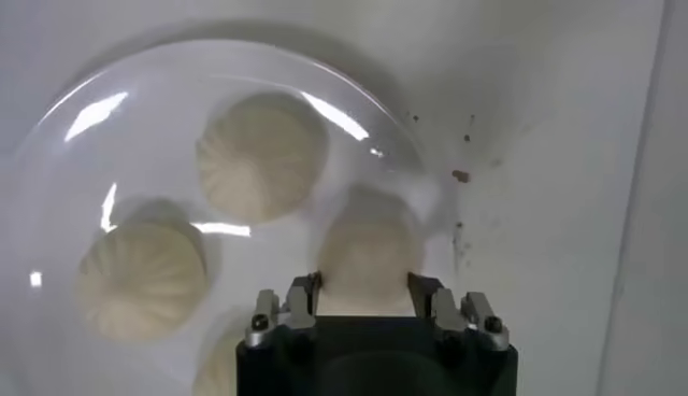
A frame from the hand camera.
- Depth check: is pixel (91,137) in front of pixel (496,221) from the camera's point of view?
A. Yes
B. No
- A. Yes
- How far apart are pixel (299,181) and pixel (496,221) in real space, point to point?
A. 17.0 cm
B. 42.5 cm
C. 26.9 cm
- A. 17.0 cm
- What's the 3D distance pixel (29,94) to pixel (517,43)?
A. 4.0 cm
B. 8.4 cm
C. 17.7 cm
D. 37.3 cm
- D. 37.3 cm
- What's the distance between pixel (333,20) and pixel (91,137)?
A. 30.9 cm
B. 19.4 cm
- B. 19.4 cm
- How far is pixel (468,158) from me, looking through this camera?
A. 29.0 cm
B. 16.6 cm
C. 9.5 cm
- A. 29.0 cm
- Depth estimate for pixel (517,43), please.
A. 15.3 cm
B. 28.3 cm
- B. 28.3 cm
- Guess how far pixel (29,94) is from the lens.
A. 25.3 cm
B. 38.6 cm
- A. 25.3 cm
